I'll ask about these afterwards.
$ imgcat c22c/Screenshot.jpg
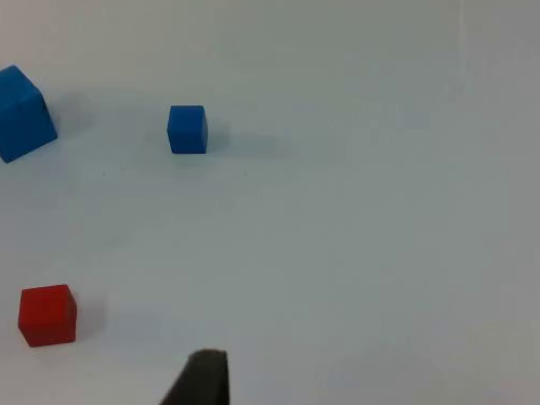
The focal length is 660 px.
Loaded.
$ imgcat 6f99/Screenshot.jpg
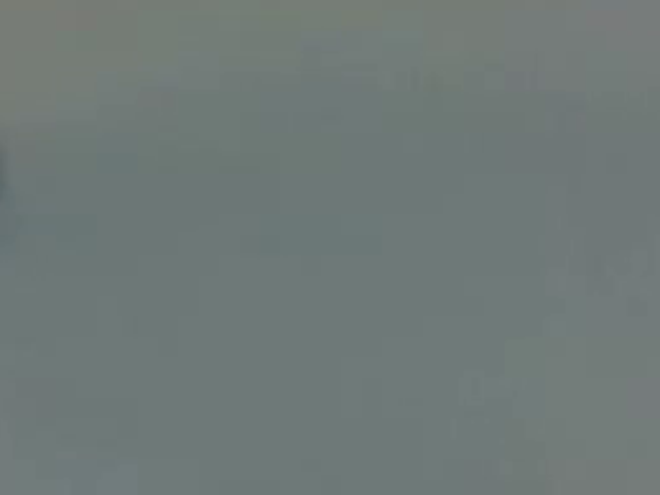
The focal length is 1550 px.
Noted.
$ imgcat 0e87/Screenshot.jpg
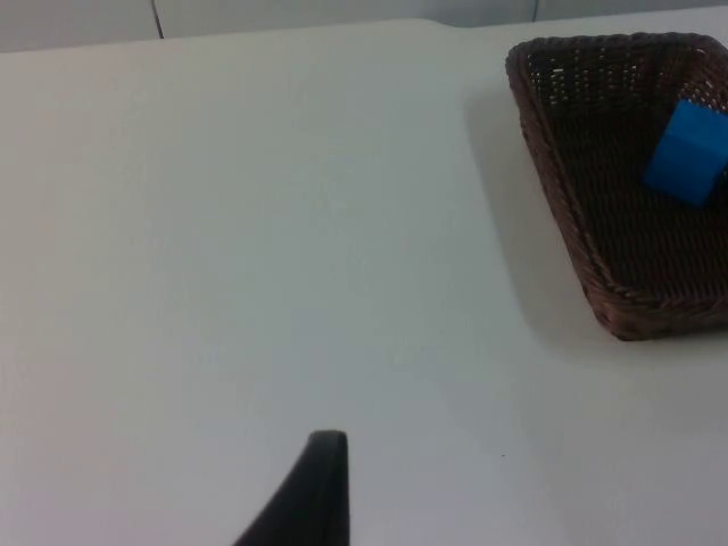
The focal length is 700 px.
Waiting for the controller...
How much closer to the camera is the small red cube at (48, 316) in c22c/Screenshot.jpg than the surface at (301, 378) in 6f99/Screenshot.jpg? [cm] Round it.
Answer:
8 centimetres.
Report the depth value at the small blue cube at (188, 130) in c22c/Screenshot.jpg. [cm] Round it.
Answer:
~53 centimetres.
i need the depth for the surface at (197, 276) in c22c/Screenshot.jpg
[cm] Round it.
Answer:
~47 centimetres.
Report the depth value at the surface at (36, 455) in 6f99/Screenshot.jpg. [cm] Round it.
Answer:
~47 centimetres.
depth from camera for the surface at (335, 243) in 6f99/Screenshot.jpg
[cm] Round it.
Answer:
~54 centimetres.
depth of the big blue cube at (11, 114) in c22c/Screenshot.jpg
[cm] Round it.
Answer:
~52 centimetres.
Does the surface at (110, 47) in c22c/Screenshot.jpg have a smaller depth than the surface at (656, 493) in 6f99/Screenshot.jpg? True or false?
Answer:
False.
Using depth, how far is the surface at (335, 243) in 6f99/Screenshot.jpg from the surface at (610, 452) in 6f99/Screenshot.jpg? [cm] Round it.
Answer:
~12 centimetres.
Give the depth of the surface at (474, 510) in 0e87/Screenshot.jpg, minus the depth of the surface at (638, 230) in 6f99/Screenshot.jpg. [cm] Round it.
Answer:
-14 centimetres.
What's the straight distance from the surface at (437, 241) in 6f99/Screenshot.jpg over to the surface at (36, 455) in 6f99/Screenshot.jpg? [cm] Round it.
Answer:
~16 centimetres.
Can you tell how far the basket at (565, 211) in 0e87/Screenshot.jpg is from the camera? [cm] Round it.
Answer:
~46 centimetres.
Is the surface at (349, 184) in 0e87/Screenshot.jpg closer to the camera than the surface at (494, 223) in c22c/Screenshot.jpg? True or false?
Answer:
False.
